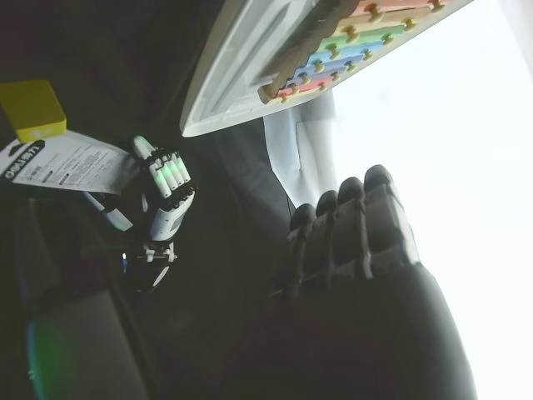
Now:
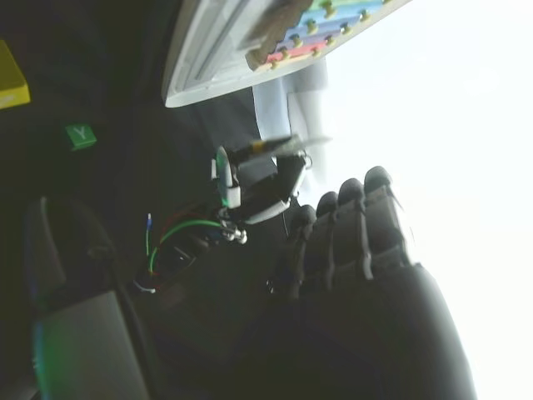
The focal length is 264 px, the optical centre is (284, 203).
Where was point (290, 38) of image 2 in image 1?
[299, 76]
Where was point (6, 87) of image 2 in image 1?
[49, 122]
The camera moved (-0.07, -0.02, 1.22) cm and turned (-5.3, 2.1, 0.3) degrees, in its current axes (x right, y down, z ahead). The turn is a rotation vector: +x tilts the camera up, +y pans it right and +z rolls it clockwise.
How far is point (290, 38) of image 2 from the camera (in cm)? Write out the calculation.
Same point in image 1: (299, 76)
Lens distortion: small
Corrected for the turn = (299, 76) rotated by (5.3, -2.1, -0.3) degrees = (289, 45)
Disparity in y = 45 - 38 = 7 px, too small to triangulate
Depth by eye ~ 22.8 cm
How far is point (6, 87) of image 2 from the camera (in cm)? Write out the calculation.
Same point in image 1: (49, 122)
Lens distortion: too large to triangulate
Depth by eye ~ 13.5 cm
